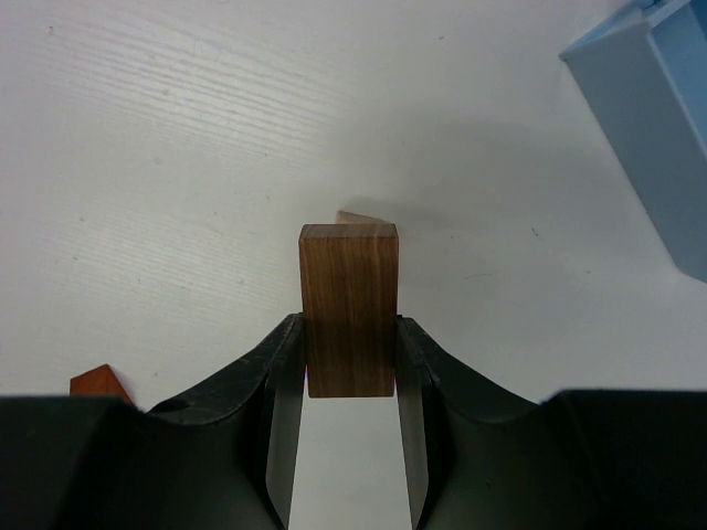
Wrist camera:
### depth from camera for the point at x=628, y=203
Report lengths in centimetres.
Its depth is about 27.0 cm.

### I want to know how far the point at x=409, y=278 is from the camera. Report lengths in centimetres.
It's roughly 27.9 cm from the lens.

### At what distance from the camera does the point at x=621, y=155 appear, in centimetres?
The camera is 25.7 cm from the point at x=621, y=155.

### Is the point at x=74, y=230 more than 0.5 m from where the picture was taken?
Nope

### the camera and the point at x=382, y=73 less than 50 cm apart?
Yep

